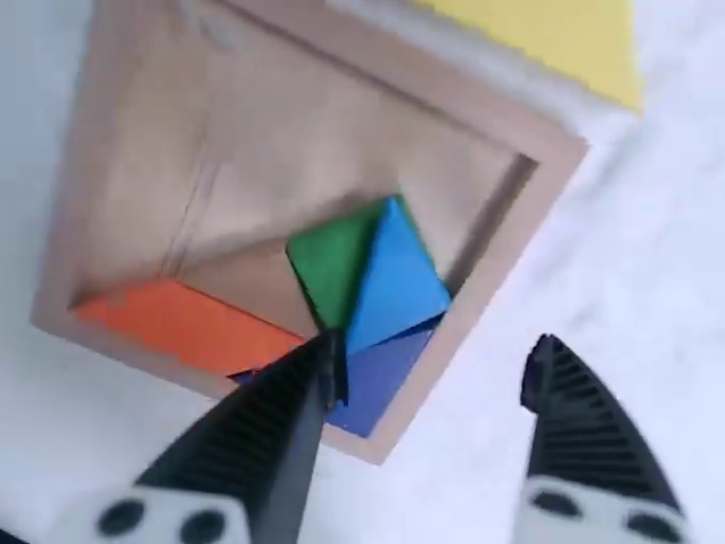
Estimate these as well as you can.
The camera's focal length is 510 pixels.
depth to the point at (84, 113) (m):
0.135
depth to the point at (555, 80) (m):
0.129
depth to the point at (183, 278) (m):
0.152
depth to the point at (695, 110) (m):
0.131
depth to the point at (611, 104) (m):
0.131
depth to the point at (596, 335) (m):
0.160
